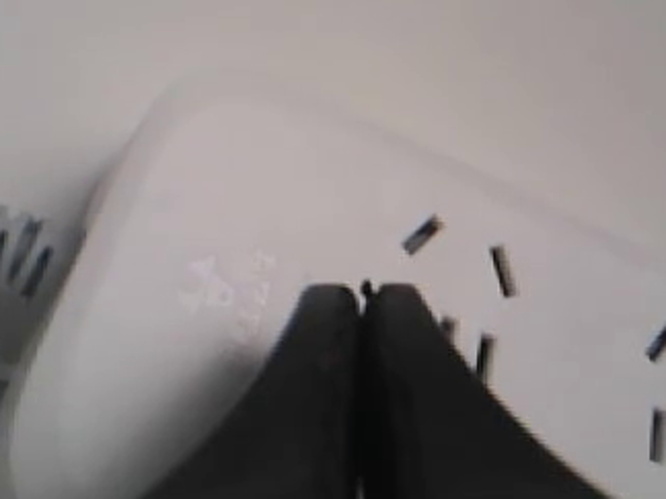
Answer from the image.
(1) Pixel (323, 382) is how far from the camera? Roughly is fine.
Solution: ~9 cm
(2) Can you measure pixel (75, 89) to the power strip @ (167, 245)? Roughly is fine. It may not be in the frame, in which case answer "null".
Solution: ~5 cm
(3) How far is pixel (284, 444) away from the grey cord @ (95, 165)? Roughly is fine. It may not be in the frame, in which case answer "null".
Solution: null
